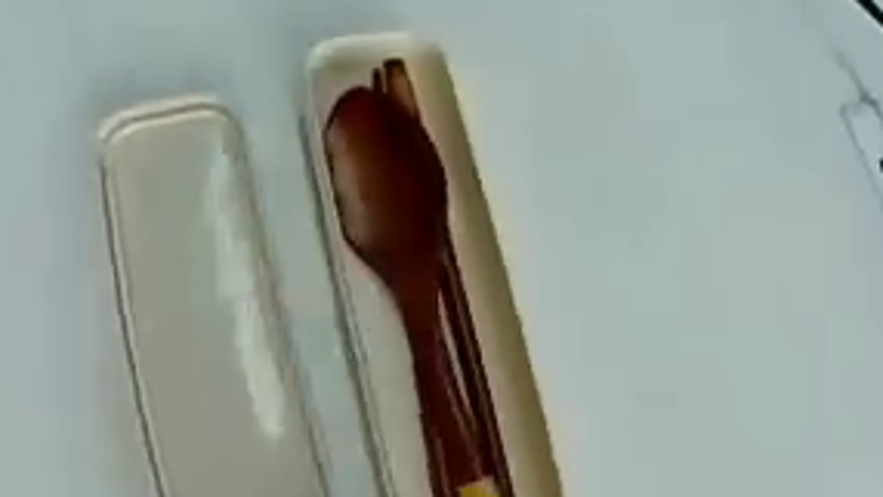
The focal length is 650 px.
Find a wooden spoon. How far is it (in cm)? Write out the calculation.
Location: (390, 189)
Edge pixels: (371, 91), (447, 482)
Span in the image = √((447 - 371)² + (482 - 91)²) = 398 px
Physical span ≈ 12.8 cm
Depth = focal length · physical span / span in the image = 650 · 12.8 / 398 = 20.9 cm
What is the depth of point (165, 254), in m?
0.211
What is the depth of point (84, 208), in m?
0.213
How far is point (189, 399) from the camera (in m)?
0.196
